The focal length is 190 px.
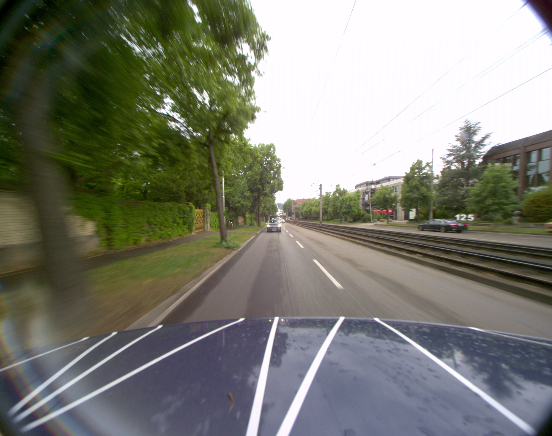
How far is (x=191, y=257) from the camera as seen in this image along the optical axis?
714cm

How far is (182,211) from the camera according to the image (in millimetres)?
15563

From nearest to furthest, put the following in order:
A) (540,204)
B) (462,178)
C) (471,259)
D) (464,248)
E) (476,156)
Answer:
(471,259)
(464,248)
(540,204)
(476,156)
(462,178)

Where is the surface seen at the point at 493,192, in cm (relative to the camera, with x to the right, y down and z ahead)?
(2182, -278, 1956)

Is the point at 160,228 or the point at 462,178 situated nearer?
the point at 160,228

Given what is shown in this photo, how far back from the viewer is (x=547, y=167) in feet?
79.4

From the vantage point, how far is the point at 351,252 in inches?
363

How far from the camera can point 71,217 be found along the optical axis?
289 inches

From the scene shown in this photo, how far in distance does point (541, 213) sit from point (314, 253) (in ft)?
92.3

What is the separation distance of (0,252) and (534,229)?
35480 mm

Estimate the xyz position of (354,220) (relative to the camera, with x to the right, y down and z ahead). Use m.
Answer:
(23.80, 0.24, 59.85)

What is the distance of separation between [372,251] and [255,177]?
21.1 metres

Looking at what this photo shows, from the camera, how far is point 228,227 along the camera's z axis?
30471 millimetres

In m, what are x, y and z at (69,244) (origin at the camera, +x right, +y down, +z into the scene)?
(-7.73, 0.90, 7.21)

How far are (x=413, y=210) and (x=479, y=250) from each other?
26252mm

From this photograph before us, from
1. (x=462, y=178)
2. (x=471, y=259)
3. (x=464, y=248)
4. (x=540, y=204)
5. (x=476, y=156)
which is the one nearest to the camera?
(x=471, y=259)

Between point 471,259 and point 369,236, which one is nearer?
point 471,259

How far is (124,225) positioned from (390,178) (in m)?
70.0

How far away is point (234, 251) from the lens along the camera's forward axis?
932cm

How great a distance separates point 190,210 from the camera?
17196mm

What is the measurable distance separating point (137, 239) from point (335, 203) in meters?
55.3

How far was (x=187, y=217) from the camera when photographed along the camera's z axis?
16078mm

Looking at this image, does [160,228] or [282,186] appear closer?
[160,228]
